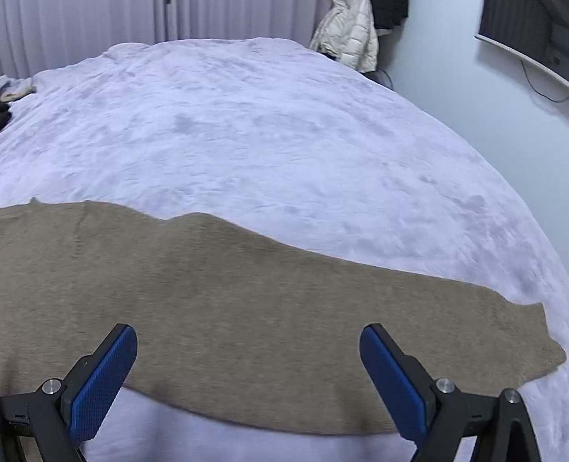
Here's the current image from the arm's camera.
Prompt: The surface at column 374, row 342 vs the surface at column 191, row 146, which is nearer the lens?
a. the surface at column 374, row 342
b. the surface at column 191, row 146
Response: a. the surface at column 374, row 342

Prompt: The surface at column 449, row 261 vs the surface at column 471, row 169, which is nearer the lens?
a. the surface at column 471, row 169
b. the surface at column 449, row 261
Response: b. the surface at column 449, row 261

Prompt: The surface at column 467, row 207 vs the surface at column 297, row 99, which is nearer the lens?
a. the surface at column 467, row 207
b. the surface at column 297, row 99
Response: a. the surface at column 467, row 207

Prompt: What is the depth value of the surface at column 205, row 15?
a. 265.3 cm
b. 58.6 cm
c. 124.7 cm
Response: c. 124.7 cm

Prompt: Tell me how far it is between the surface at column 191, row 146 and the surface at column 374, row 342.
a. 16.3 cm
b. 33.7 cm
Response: b. 33.7 cm

